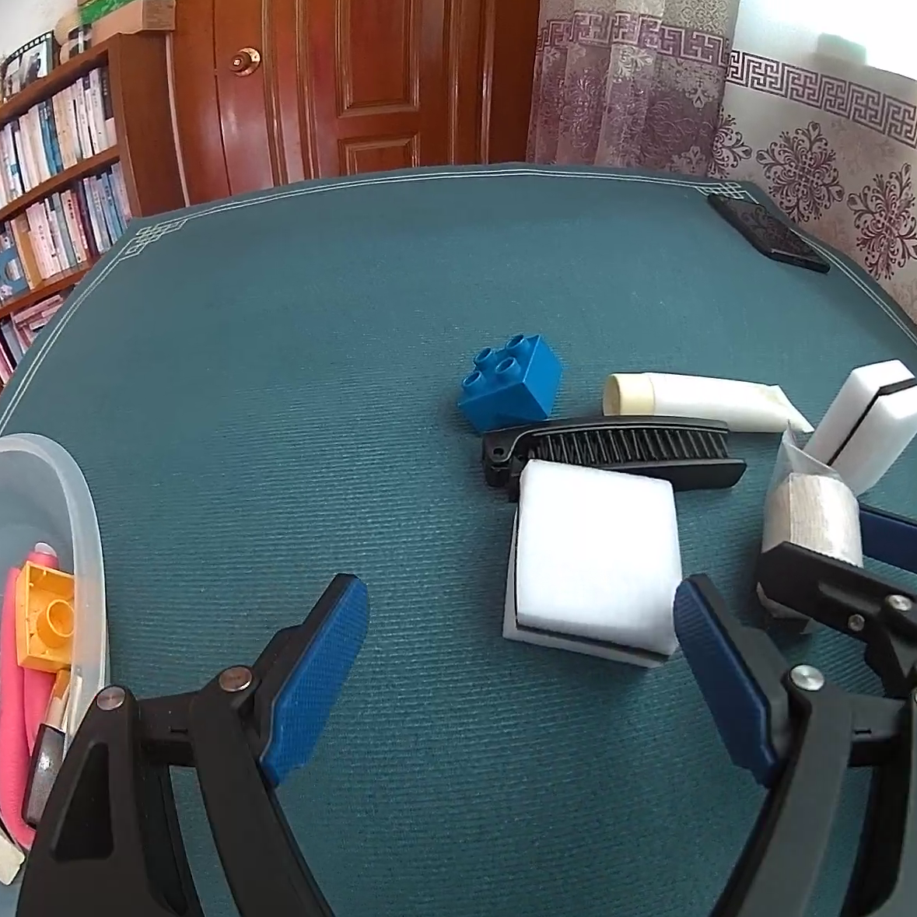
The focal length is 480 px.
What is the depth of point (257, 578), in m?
0.140
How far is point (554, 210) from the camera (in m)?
0.363
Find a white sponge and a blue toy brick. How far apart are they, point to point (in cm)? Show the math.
White sponge: at (596, 552), depth ≈ 12.8 cm
Blue toy brick: at (510, 387), depth ≈ 16.7 cm
Gap in the image plane ≈ 5.6 cm
Depth gap = 16.7 - 12.8 = 3.9 cm
Straight-line distance = √(gap in the image plane² + depth gap²) = √(5.6² + 3.9²) = 6.8 cm
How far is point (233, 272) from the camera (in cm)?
28.0
